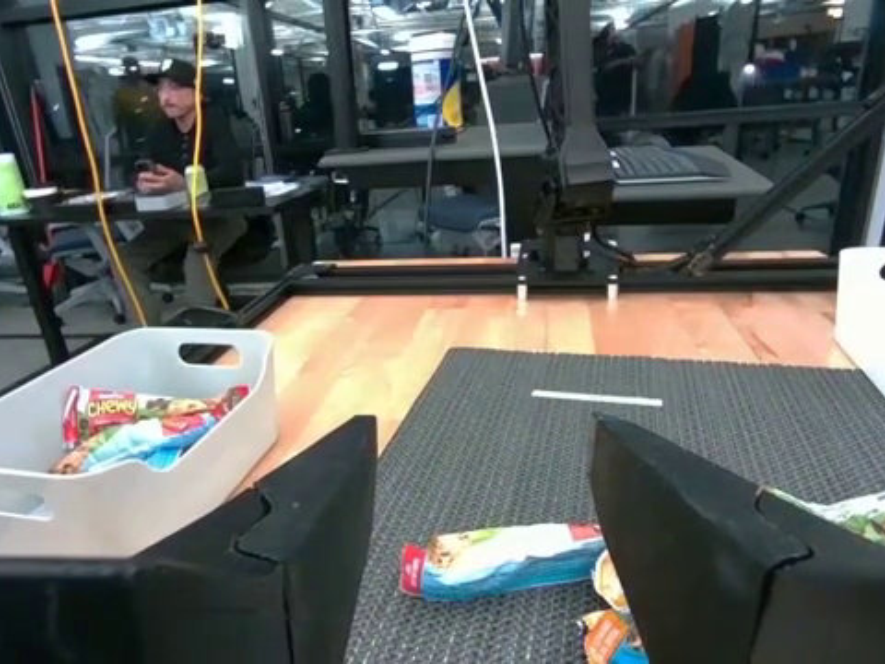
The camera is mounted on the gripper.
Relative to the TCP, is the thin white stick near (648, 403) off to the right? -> yep
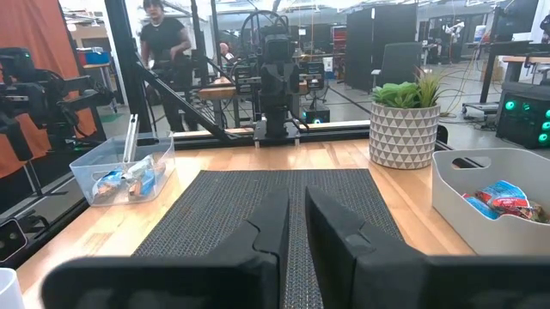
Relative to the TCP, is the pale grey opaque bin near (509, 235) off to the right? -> yep
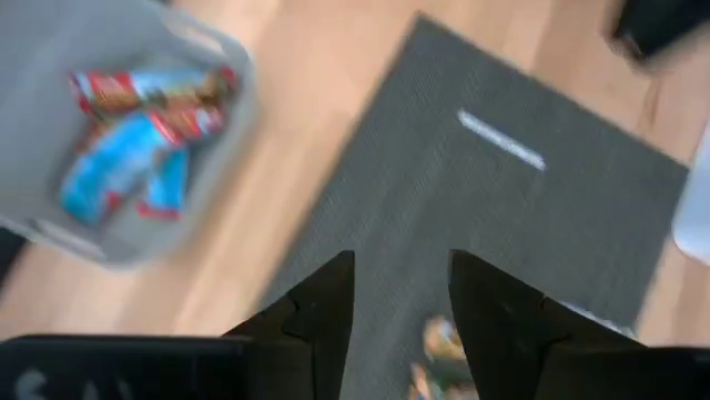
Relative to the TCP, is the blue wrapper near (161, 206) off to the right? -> nope
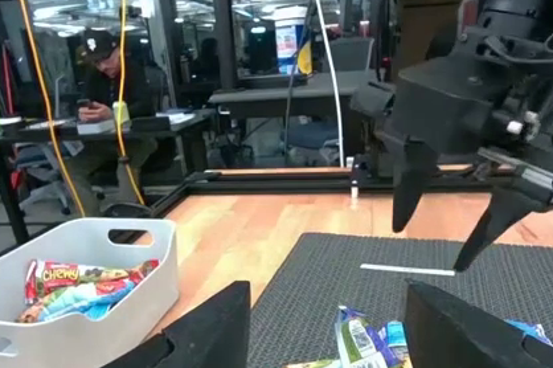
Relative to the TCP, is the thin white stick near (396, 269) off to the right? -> yep
